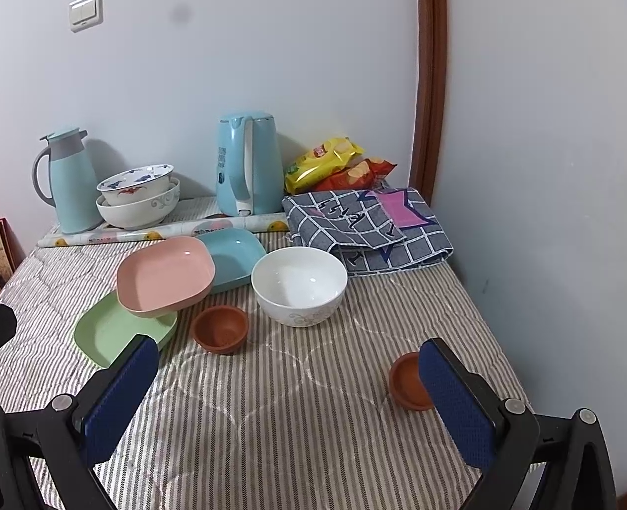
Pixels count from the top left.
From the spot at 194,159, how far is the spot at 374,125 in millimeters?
449
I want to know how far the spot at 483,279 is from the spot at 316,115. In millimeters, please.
525
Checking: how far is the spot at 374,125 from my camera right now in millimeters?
702
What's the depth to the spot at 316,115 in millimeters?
667
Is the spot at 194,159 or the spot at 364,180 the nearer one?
spot at 364,180
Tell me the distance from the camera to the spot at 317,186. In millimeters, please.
649
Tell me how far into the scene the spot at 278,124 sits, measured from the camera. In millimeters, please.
663
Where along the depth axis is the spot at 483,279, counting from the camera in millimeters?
577
